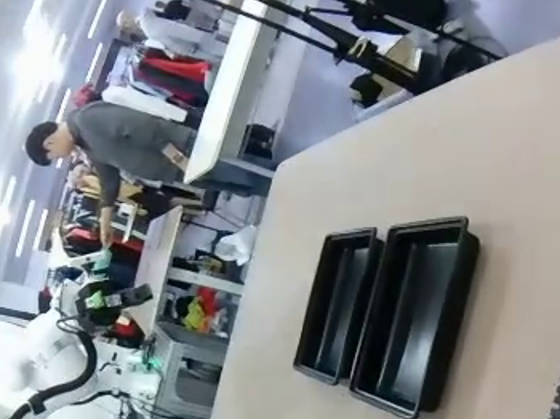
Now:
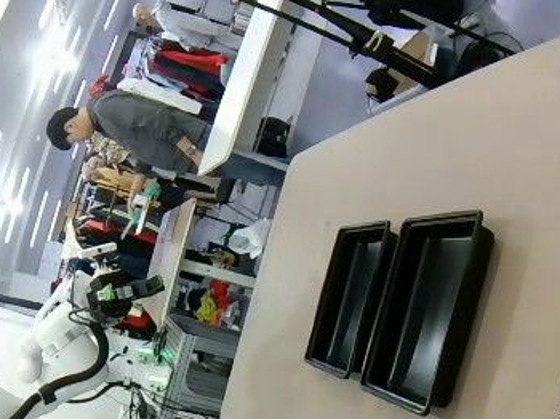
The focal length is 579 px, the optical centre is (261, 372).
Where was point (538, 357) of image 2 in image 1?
[525, 361]
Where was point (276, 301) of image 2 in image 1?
[264, 308]
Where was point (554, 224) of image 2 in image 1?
[539, 229]
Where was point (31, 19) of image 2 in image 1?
[16, 27]
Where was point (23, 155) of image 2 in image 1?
[8, 164]
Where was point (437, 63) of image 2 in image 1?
[421, 68]
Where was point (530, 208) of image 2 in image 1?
[515, 213]
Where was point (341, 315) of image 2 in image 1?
[329, 322]
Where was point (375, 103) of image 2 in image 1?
[360, 108]
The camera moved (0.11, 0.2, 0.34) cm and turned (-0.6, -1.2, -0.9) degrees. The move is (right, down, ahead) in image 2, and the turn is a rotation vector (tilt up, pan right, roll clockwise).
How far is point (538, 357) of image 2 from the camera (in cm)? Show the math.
In image 1: (525, 361)
Lens distortion: too large to triangulate
Estimated depth ≈ 41.3 cm
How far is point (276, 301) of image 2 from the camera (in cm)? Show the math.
In image 1: (264, 308)
Lens distortion: small
Without the rotation = (264, 308) rotated by (0.6, 1.2, 0.9) degrees = (277, 302)
Disparity in x = 277 − 276 = 1 px, too small to triangulate
Estimated depth ≈ 104.5 cm
